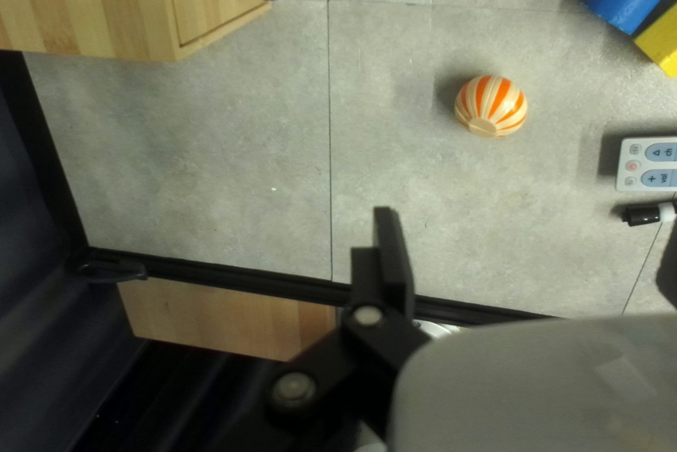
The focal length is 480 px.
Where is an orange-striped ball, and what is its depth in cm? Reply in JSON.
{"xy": [492, 101], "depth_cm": 36.1}
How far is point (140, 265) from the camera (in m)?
0.570
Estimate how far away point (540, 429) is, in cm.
6.5
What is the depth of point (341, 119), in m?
0.442
